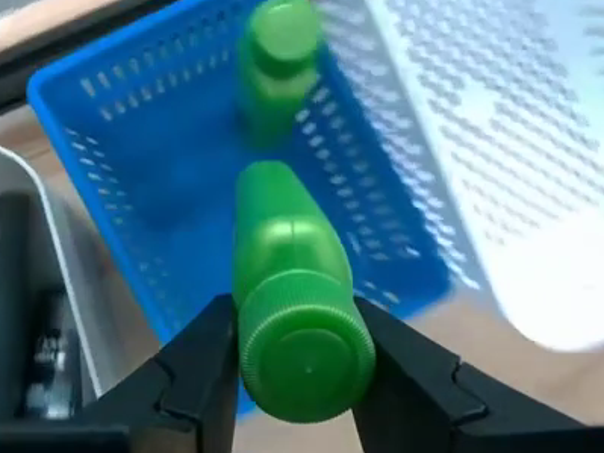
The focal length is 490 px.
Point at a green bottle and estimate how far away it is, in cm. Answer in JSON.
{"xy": [282, 38], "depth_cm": 15.2}
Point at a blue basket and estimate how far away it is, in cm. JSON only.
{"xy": [133, 99], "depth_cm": 23.0}
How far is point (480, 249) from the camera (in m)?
0.167
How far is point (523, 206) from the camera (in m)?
0.254
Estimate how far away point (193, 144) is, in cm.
24.5
